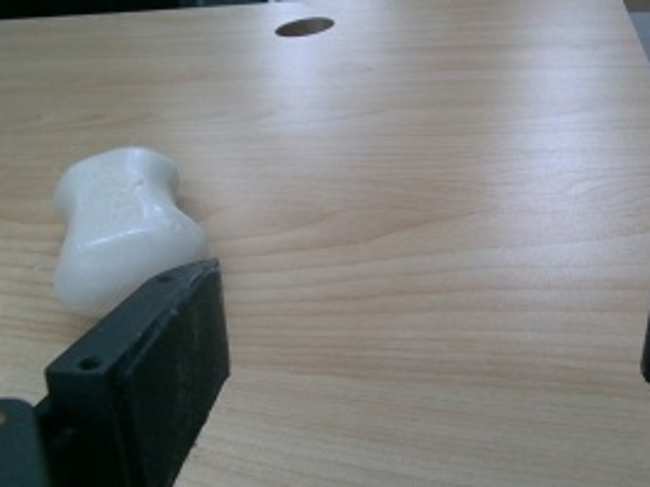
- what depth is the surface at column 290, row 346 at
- About 16.9cm.
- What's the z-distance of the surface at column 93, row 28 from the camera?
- It's roughly 58.7cm from the lens.
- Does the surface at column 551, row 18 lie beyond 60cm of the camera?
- no
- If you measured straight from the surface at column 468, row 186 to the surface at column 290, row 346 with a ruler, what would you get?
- About 10.4cm.
